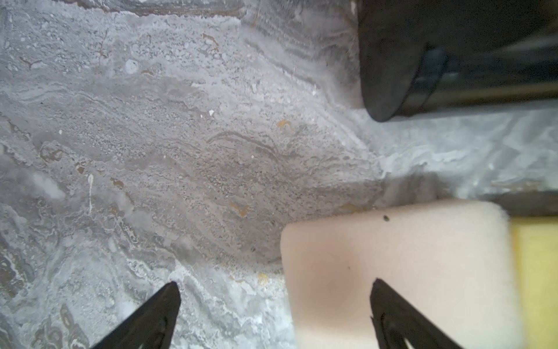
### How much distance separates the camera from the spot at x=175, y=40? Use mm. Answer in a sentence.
In this image, the depth of the spot at x=175, y=40 is roughly 137 mm.

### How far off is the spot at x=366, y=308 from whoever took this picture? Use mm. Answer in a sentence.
The spot at x=366, y=308 has a depth from the camera of 103 mm.

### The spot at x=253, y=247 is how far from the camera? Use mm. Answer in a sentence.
The spot at x=253, y=247 lies at roughly 134 mm from the camera.

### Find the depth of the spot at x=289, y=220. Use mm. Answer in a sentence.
The estimated depth of the spot at x=289, y=220 from the camera is 130 mm.

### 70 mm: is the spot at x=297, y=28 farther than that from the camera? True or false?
true

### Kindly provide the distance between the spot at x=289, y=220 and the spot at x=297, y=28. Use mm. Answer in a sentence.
A straight line from the spot at x=289, y=220 to the spot at x=297, y=28 would be 117 mm long.

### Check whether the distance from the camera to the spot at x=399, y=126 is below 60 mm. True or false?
false

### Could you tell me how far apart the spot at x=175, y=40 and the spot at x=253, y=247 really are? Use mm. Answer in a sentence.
The spot at x=253, y=247 lies at a distance from the spot at x=175, y=40 of about 146 mm.

